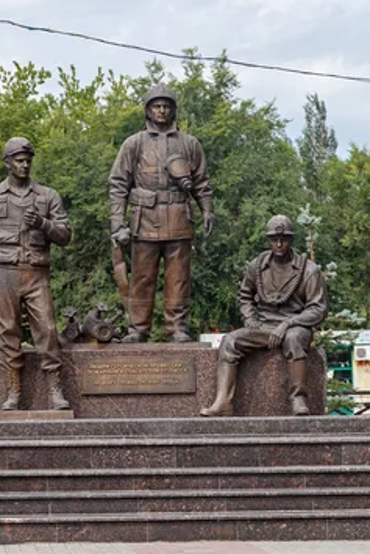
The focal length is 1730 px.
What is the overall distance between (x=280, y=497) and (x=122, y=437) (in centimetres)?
139

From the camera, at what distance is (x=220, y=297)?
39.0 metres

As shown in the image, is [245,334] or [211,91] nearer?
[245,334]

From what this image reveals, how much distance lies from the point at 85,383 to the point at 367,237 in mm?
42564

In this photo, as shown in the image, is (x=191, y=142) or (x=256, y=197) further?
(x=256, y=197)

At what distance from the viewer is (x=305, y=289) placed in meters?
14.7

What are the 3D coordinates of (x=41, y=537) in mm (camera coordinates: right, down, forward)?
(-1087, 1973, 13124)

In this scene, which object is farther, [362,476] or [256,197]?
[256,197]

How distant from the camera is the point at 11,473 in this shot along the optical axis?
13.3 metres

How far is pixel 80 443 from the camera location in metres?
13.4

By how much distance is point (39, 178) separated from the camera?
40.6 m

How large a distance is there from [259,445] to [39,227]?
8.61 feet

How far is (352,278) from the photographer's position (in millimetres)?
50923

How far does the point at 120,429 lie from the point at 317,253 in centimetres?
2871

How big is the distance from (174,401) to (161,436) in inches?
30.0

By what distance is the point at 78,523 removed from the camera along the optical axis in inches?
518

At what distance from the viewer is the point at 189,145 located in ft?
50.3

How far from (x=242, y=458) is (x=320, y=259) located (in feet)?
99.9

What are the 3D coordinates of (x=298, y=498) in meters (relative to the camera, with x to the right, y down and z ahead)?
(0.87, 1.70, 13.32)

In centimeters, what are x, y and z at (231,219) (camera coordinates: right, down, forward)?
(107, -132, 3957)

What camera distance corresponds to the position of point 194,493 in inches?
521
